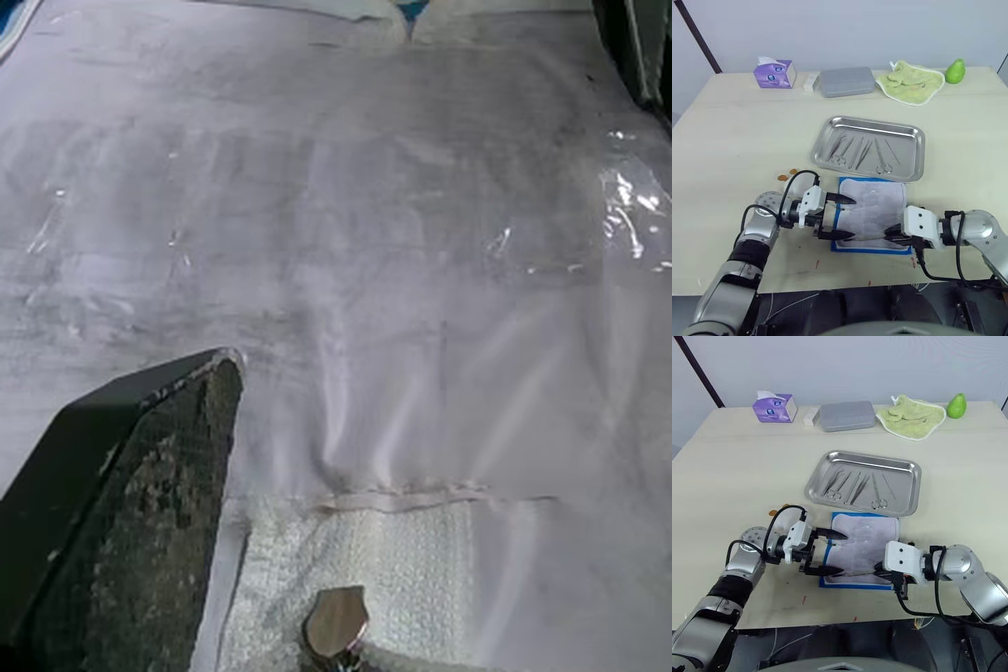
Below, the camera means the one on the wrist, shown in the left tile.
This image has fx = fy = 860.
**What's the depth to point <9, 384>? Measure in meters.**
The camera sees point <9, 384> at a depth of 0.110 m.

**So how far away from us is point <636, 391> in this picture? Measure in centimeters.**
Point <636, 391> lies at roughly 10.0 cm from the camera.

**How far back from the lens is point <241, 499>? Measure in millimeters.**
Point <241, 499> is at a depth of 98 mm.

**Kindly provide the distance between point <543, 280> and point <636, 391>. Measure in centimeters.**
The distance separating point <543, 280> and point <636, 391> is roughly 2.1 cm.

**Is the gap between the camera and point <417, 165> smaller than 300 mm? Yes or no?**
yes

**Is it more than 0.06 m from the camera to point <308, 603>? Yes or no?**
yes

